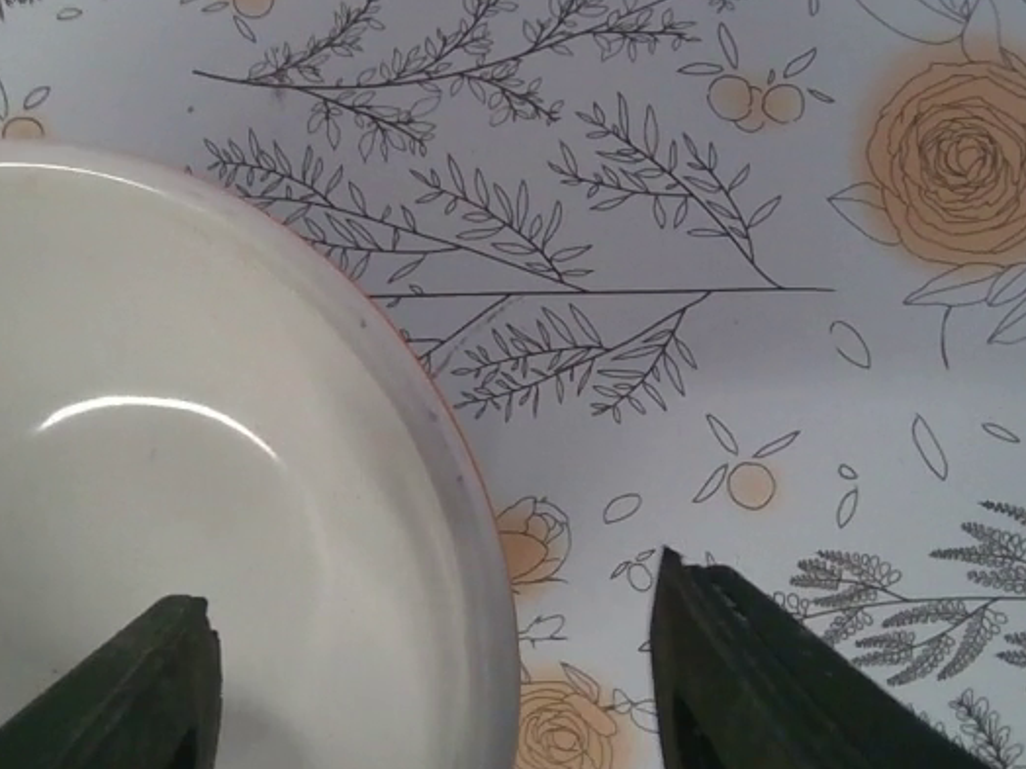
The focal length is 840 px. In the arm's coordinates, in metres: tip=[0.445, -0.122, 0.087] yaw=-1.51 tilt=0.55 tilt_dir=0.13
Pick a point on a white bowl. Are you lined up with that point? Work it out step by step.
White bowl: pixel (20, 402)
Going straight down, the gripper lands at: (434, 619)
Error right in the picture ≈ -0.066 m
Error up in the picture ≈ 0.029 m
Picture right, in the arm's axes = (cos(yaw), sin(yaw)) = (cos(-1.51), sin(-1.51)) = (0.061, -0.998)
Picture up, in the arm's axes = (-sin(yaw), cos(yaw)) = (0.998, 0.061)
Move = error right · picture right + error up · picture up = -0.066 · (0.061, -0.998) + 0.029 · (0.998, 0.061) = (0.025, 0.068) m
Goal = tip + move = (0.445, -0.122) + (0.025, 0.068) = (0.470, -0.054) m
Length of the move = √(0.025² + 0.068²) = 0.072 m
Lined up (within 0.02 m)? 0.072 ≥ 0.02, so no
